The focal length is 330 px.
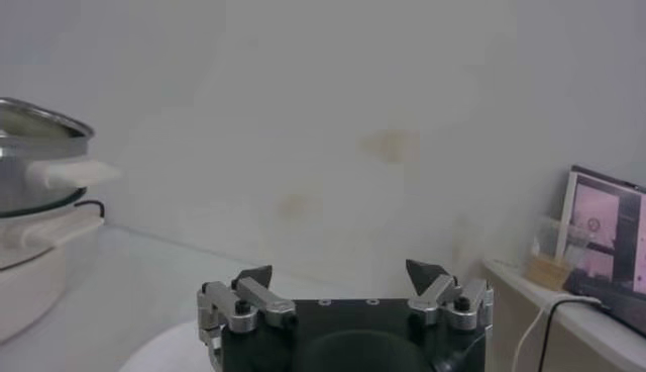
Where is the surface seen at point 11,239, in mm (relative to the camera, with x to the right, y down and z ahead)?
(-286, 43, 300)

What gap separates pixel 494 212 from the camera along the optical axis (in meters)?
0.67

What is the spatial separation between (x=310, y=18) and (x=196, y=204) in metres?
0.41

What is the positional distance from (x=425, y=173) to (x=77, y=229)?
551 mm

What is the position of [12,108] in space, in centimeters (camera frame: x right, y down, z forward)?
(-42.2, -11.2, 44.4)

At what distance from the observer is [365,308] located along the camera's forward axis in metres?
0.16

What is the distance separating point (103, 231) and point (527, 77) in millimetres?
849

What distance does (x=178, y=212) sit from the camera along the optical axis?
0.66 m

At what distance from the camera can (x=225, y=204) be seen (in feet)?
2.15

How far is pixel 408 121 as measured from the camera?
62.4 centimetres

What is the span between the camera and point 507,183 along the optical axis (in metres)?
0.66

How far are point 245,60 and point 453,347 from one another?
588mm

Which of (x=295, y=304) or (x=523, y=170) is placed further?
(x=523, y=170)

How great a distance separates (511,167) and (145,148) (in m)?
0.71

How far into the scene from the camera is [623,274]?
2.127 ft

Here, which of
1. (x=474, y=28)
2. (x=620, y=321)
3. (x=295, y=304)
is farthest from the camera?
(x=474, y=28)

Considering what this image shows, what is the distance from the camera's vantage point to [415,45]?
596 mm

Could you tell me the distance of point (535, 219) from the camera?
2.219 feet

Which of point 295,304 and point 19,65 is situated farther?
point 19,65

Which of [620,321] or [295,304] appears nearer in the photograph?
[295,304]

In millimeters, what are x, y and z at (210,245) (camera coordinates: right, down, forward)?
(-234, 108, 675)

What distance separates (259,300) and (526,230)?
0.69 m

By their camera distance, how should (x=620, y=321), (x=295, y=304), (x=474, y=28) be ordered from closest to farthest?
(x=295, y=304), (x=620, y=321), (x=474, y=28)
